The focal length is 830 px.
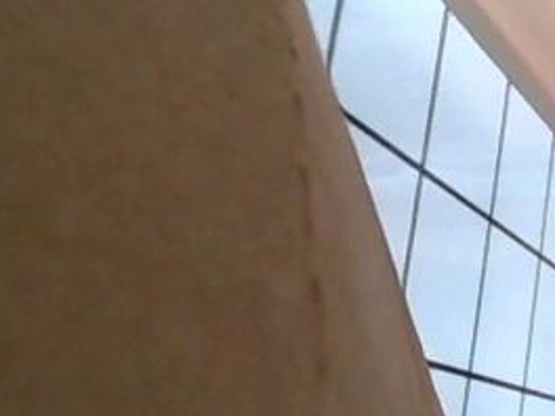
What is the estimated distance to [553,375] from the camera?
0.629m

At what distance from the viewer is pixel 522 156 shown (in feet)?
1.854

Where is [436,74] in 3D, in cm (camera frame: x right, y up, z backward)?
(8.9, 7.4, -45.9)

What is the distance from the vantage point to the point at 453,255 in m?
0.481

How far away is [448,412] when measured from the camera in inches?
18.92

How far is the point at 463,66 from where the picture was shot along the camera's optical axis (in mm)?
486

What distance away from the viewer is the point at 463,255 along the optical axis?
0.492 meters

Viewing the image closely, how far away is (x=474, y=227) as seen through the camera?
0.502 m

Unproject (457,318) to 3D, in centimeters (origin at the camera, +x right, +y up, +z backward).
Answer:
(10.7, -6.6, -48.5)

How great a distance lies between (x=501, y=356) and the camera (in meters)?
0.541

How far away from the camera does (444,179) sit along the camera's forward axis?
46.9 centimetres
